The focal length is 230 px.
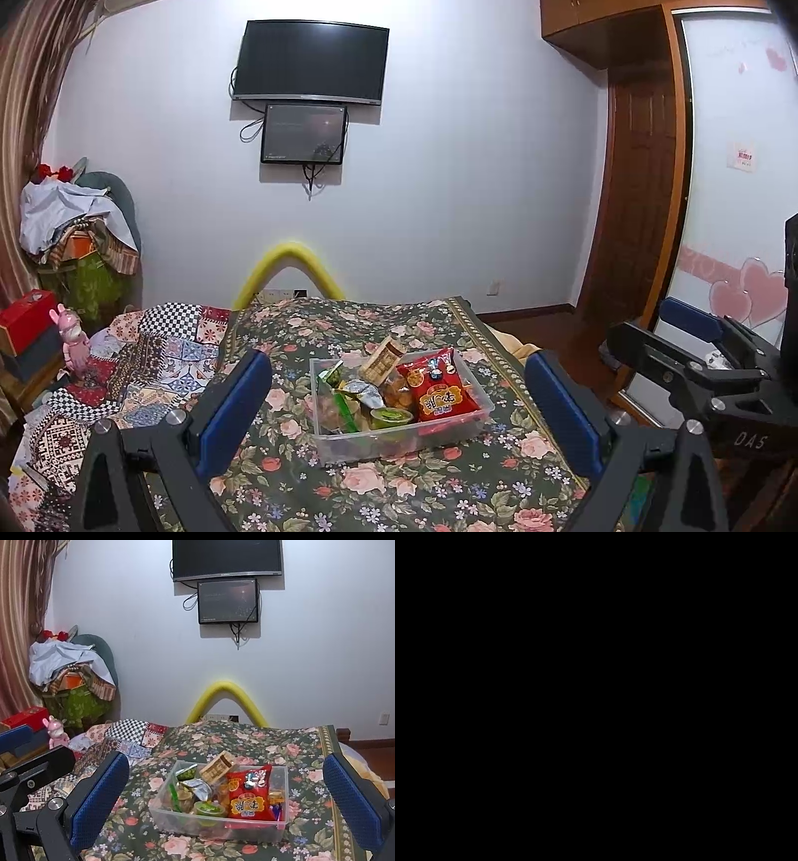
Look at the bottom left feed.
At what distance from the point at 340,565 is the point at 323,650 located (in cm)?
61.9

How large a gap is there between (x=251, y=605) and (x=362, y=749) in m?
1.408

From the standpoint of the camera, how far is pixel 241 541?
120.9 centimetres

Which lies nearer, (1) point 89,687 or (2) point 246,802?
(2) point 246,802

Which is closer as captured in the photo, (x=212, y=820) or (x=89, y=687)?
(x=212, y=820)

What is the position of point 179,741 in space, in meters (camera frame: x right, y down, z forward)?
(-0.063, 0.141, 0.794)

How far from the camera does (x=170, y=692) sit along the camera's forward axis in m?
1.766

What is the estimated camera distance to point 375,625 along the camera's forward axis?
1.180 metres

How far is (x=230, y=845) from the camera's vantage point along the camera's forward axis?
0.369 metres

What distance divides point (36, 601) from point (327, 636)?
2.374 meters

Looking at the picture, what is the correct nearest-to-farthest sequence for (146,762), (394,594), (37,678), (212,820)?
1. (212,820)
2. (146,762)
3. (394,594)
4. (37,678)

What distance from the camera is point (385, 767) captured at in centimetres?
122.1

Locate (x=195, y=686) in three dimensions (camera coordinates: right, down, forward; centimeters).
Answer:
(-1.4, -10.5, 169.2)

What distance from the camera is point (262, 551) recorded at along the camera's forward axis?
1.199 m

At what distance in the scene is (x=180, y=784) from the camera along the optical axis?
452 millimetres

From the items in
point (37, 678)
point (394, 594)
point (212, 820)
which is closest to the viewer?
point (212, 820)

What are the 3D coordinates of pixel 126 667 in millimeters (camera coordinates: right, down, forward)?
(-576, -258, 1805)

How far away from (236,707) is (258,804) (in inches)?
51.31

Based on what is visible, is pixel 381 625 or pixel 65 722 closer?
pixel 381 625

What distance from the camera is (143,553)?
1.474 metres

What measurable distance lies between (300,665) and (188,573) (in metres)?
0.975

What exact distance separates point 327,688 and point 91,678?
1695 millimetres

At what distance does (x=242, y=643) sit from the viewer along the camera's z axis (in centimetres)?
150.2
